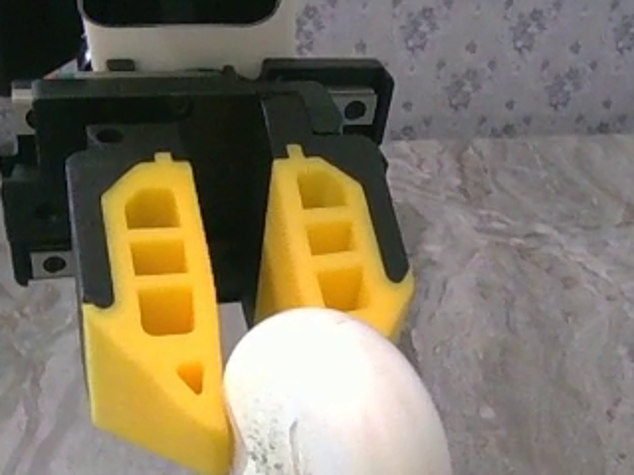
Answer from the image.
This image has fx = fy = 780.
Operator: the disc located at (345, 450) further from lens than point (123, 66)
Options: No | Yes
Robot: No
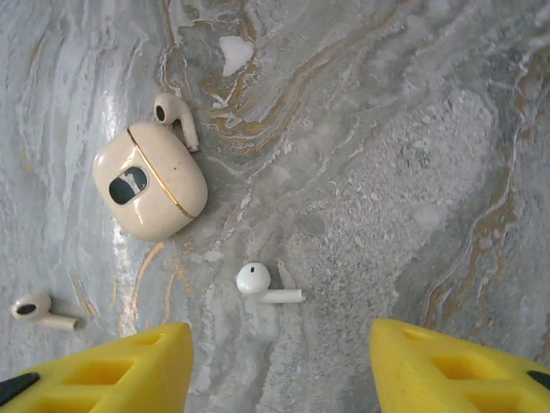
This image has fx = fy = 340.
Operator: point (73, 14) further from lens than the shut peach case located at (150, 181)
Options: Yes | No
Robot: Yes
